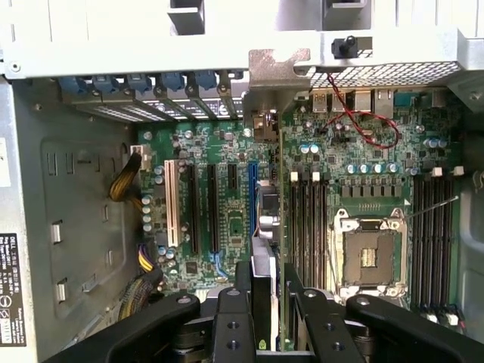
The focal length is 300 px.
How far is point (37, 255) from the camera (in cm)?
16.8
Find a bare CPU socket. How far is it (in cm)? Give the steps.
Location: (370, 253)
Edges: (368, 285), (369, 232)
Apparent span = √((369 − 368)² + (285 − 232)²) = 53 px
Physical span ≈ 5.5 cm
Distance = focal length × physical span / apparent span = 300 × 5.5 / 53 = 31.1 cm
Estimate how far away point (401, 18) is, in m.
0.302
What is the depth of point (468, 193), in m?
0.287
